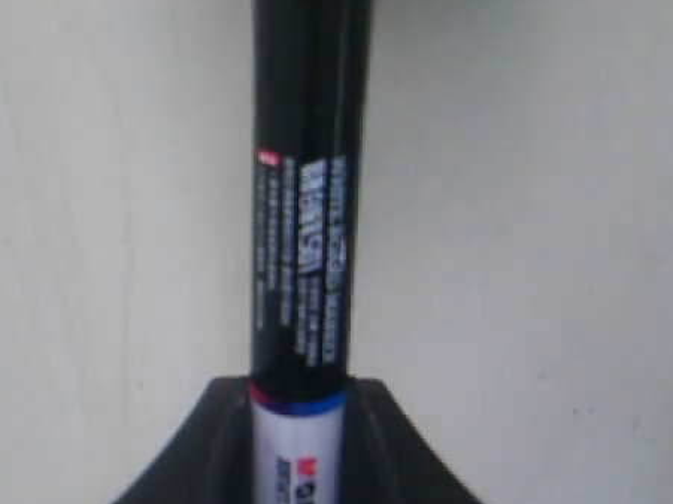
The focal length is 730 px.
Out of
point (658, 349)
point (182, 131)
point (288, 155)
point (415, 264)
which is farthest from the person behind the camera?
point (658, 349)

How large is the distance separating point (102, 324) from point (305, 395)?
0.073 metres

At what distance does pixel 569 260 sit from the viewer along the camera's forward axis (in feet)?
0.547

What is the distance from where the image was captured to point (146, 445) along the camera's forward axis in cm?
17.0

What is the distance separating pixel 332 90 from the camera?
8.2cm

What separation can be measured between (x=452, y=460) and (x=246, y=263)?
0.262 ft

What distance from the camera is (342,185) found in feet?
0.286

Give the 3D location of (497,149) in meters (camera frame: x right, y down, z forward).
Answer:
(0.032, -0.021, 0.150)

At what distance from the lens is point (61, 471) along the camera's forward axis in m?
0.170

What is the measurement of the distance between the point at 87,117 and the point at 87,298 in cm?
3.9

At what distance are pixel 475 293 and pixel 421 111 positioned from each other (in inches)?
1.80

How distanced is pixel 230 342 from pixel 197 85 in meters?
0.058

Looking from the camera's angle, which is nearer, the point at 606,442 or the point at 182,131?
the point at 182,131

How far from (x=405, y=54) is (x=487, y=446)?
0.105 metres

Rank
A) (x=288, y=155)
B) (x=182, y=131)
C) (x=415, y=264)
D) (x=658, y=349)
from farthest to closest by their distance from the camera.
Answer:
1. (x=658, y=349)
2. (x=415, y=264)
3. (x=182, y=131)
4. (x=288, y=155)

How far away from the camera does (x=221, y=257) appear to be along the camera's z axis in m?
0.150

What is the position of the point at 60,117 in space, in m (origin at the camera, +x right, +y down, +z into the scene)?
(-0.050, -0.024, 0.130)

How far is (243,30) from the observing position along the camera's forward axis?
12.9 centimetres

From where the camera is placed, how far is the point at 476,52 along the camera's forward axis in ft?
0.457

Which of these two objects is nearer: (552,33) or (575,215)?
(552,33)

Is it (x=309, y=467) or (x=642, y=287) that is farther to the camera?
(x=642, y=287)

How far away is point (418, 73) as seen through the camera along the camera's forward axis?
13.9cm

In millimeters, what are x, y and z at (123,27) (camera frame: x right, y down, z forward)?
(-37, -39, 125)
